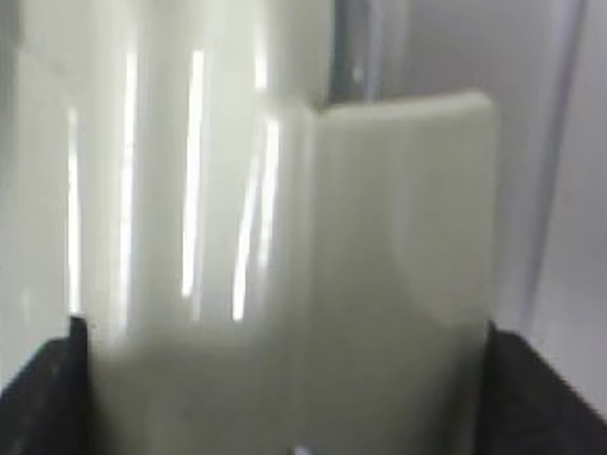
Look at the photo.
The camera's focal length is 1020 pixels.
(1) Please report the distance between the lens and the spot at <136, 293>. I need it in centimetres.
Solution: about 9.7 centimetres
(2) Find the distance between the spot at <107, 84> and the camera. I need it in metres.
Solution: about 0.096 metres
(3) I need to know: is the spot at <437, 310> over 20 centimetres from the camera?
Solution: no
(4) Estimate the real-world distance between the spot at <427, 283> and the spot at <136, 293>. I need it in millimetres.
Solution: about 28 millimetres
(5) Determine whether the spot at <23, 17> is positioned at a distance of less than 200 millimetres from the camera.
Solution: yes
